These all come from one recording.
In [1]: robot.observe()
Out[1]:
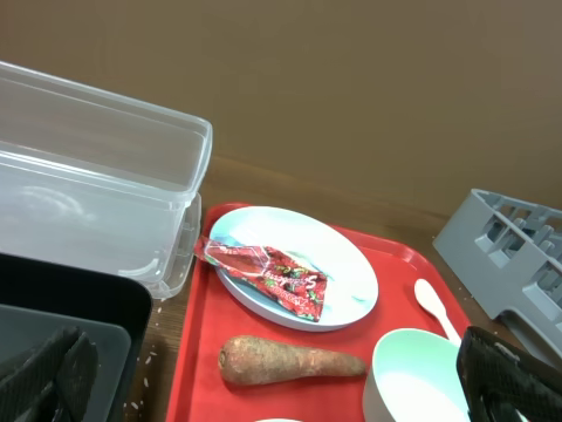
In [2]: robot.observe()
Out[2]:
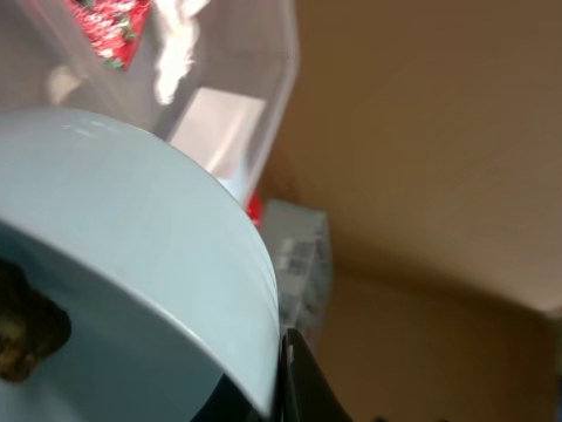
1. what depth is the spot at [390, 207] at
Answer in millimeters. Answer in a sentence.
That's 810 mm.
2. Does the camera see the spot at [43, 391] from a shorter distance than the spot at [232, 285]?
no
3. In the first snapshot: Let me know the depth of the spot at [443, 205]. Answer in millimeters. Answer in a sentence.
The spot at [443, 205] sits about 690 mm away.
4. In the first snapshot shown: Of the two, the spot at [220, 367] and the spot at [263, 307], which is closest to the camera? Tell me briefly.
Looks like the spot at [220, 367].
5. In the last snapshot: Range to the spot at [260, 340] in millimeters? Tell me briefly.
About 74 mm.
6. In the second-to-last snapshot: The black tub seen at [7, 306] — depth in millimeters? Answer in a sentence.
It's roughly 267 mm from the lens.
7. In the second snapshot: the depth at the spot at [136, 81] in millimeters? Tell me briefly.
Around 278 mm.
